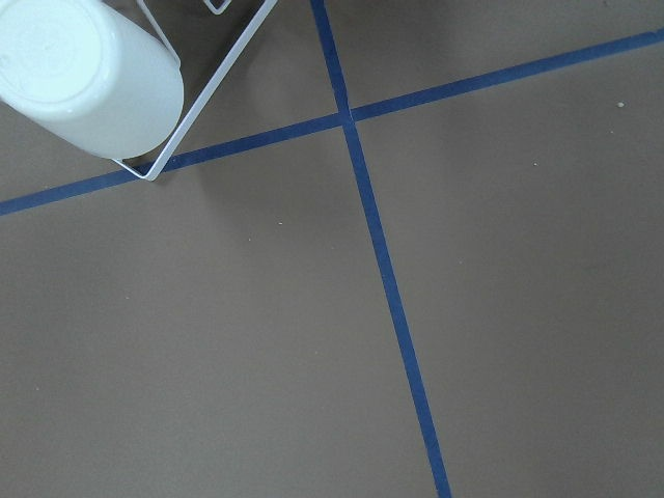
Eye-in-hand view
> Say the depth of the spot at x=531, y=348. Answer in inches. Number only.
14.2
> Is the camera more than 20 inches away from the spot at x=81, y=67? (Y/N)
N
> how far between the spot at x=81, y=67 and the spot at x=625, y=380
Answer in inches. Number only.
15.7
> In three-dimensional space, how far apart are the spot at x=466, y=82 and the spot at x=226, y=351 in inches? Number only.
10.5
